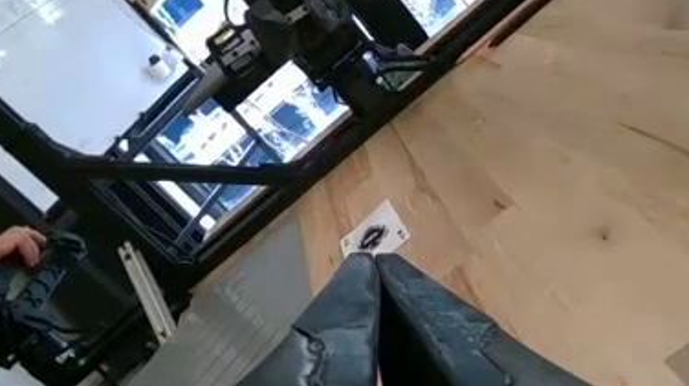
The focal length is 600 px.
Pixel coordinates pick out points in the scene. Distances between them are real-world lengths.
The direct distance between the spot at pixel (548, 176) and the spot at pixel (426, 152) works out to 19.0 centimetres.
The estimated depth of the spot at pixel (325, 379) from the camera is 6.2 centimetres.
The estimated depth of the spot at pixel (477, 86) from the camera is 64.2 centimetres.
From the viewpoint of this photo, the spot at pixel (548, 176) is 42.4 centimetres away.
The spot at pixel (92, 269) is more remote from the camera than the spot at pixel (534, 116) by 224.0 centimetres.
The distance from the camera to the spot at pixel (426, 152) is 60.2 centimetres.
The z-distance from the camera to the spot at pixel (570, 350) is 30.1 centimetres.
